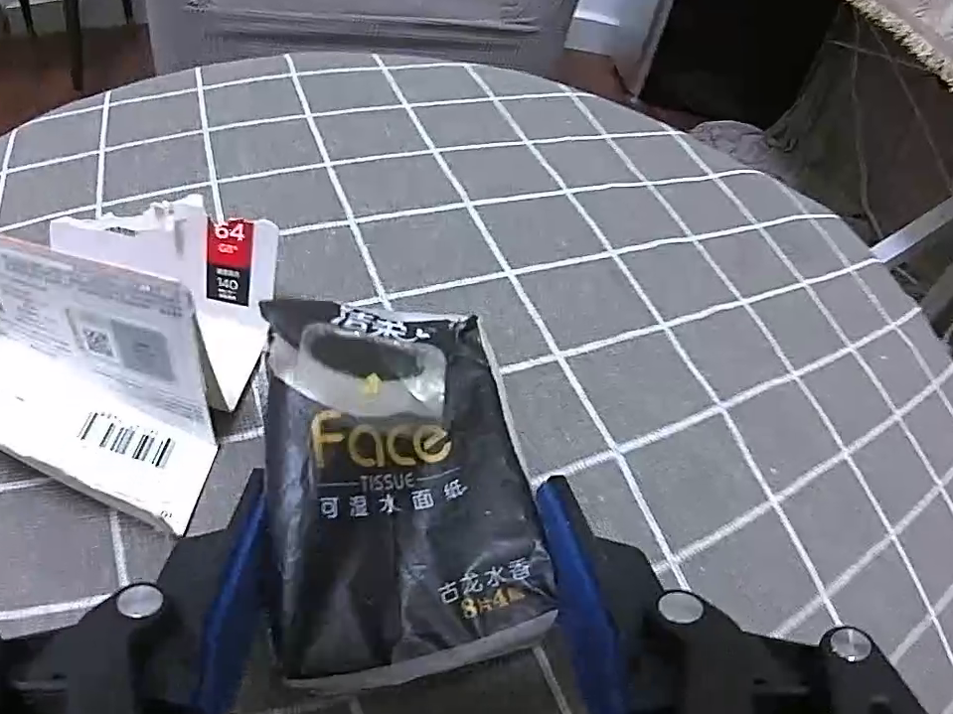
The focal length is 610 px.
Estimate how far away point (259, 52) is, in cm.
86.6
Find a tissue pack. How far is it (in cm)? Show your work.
Position in the image: (398, 479)
Opposite edges: (264, 495), (530, 492)
Size in the image = sqrt((530 - 264)^2 + (495 - 492)^2) = 266 px
Physical size ≈ 5.0 cm
Distance from the camera = focal length * physical size / size in the image = 610 * 5.0 / 266 = 11.5 cm
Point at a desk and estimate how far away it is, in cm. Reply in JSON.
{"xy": [712, 369], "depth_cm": 17.2}
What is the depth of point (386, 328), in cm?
12.7
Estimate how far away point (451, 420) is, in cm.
11.9
